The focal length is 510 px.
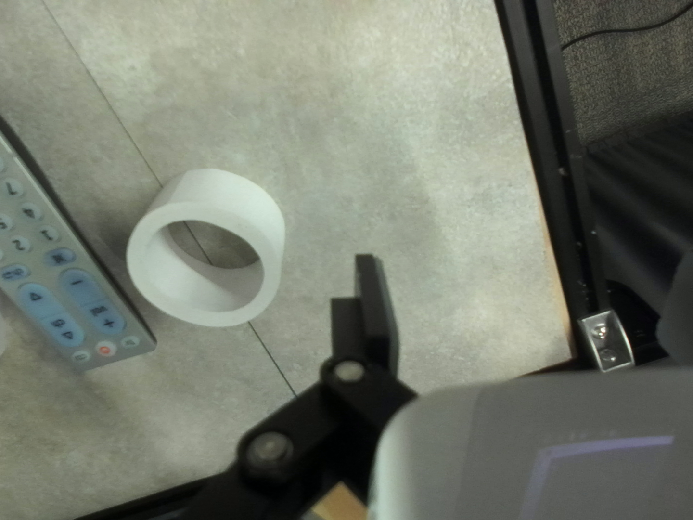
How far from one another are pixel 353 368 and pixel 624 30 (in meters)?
1.172

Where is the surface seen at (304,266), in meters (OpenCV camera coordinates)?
(-0.022, 0.003, 0.272)

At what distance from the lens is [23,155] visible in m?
0.219

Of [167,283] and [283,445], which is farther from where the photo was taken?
[167,283]

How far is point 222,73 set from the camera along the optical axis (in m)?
0.223

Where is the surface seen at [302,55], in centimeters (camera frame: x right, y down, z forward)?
(-1.9, -8.7, 22.1)

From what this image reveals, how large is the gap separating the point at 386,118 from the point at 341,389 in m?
0.160

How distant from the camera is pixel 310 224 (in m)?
0.260

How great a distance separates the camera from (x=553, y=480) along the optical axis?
0.230 ft

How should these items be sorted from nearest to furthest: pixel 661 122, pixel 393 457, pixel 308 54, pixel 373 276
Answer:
pixel 393 457 < pixel 373 276 < pixel 308 54 < pixel 661 122

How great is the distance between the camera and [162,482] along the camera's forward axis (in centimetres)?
34.8

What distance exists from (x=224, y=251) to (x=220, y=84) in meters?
0.082

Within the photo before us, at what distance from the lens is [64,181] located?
24.2cm

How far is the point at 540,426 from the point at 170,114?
0.678 ft

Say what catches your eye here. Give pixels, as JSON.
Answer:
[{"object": "white ring", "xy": [264, 217]}]

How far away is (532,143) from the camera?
247 millimetres

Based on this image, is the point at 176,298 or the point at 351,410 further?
the point at 176,298

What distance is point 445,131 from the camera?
9.46 inches
